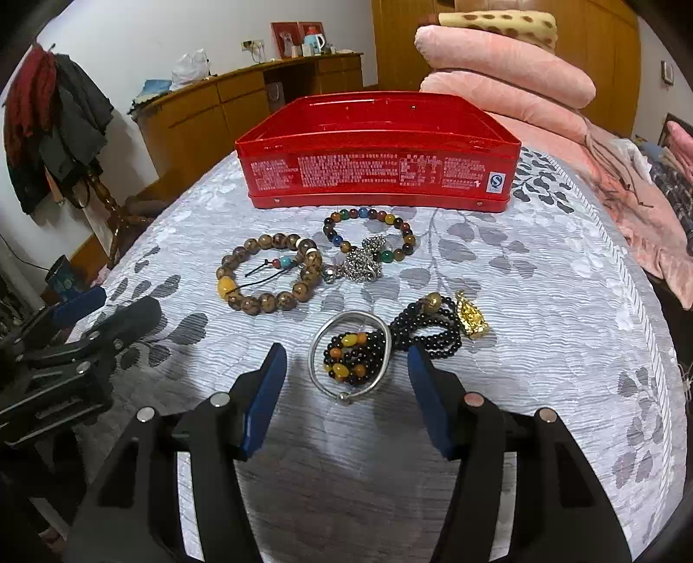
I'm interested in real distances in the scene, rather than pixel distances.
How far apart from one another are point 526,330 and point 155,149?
1905 mm

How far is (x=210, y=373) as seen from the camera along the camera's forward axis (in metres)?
0.131

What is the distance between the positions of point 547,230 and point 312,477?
0.833 feet

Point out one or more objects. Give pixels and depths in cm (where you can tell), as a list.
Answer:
- red tin (377, 147): 18.0 cm
- bed (563, 312): 13.4 cm
- black bead strand (427, 328)

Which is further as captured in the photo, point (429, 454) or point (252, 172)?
point (252, 172)

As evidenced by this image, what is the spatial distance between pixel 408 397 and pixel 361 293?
2.67 inches

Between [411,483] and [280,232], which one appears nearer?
[411,483]

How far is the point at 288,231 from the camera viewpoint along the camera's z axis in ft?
0.683

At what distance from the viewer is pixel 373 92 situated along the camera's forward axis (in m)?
0.315

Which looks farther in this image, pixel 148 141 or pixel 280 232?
pixel 148 141

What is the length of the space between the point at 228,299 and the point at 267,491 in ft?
0.383

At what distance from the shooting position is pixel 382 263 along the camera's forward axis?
0.586ft

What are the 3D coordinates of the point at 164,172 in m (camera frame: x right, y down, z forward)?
(-1.197, -0.735, 1.323)

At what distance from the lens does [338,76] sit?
6.161 feet

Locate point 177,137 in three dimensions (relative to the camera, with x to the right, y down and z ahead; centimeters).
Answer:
(-93.1, -80.6, 107.4)

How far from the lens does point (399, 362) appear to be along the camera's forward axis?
129 mm

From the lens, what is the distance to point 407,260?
6.94 inches

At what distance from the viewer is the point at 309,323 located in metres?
0.150
